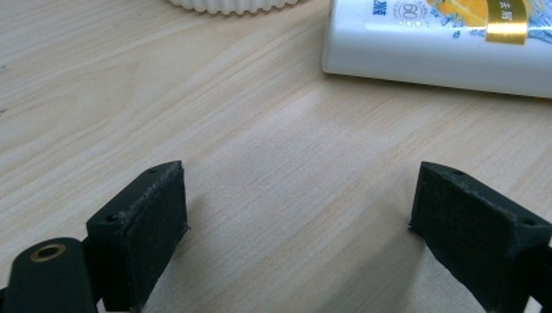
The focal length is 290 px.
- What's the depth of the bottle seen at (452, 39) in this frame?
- 10.7 centimetres.
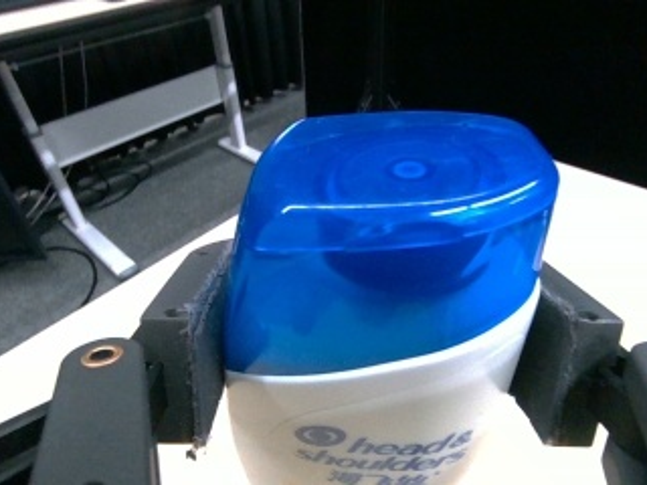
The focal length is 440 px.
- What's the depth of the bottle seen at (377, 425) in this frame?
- 7.3 centimetres.
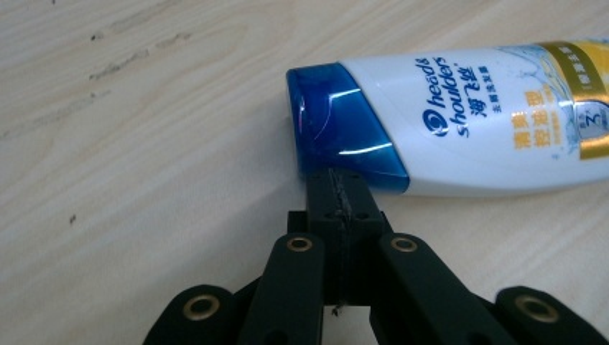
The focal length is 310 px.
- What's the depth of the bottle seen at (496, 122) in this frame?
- 11.1 centimetres.
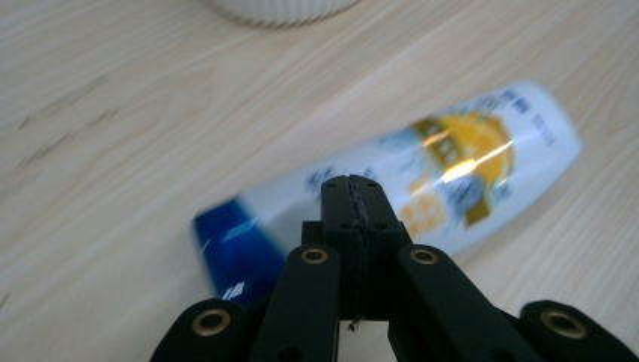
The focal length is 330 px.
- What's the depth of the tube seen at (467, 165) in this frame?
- 14.1 centimetres.
